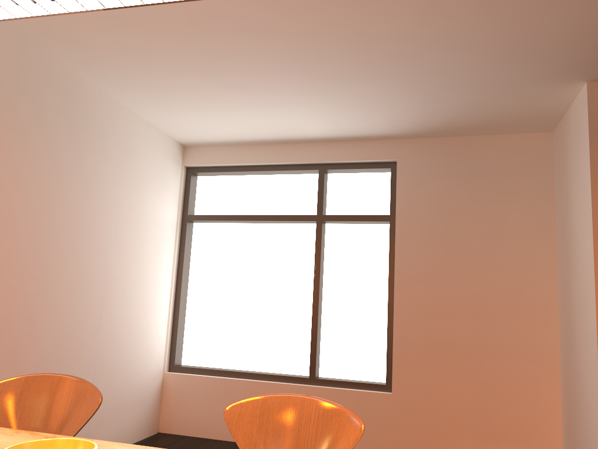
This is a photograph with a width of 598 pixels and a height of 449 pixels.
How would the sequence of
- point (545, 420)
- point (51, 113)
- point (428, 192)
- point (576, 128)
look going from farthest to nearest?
point (428, 192), point (545, 420), point (576, 128), point (51, 113)

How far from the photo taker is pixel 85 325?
4098 mm

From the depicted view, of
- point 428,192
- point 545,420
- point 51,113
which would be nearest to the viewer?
point 51,113

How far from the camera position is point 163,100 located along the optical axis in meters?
4.43

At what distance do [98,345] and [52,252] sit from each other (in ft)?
3.16

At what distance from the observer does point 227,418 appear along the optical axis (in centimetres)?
154

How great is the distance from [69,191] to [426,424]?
3.56 m

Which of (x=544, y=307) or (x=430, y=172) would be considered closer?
(x=544, y=307)

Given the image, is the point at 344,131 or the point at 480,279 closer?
the point at 480,279

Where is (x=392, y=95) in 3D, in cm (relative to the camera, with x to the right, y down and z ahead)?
(74, -102, 409)

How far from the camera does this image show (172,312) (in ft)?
18.0

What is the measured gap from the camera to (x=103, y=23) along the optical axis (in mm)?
3246

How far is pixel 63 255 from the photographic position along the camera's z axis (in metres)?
3.85

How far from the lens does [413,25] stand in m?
3.08

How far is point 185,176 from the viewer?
226 inches

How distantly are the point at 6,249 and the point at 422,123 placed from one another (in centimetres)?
344

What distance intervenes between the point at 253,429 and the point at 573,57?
3.14 m

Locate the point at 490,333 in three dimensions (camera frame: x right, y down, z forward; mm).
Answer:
(1683, 959, 4558)

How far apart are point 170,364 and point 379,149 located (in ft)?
10.1

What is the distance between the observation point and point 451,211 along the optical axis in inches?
190

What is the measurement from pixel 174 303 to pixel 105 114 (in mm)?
2139

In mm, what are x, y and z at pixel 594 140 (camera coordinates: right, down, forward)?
(2057, -584, 3609)

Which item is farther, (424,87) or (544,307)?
(544,307)
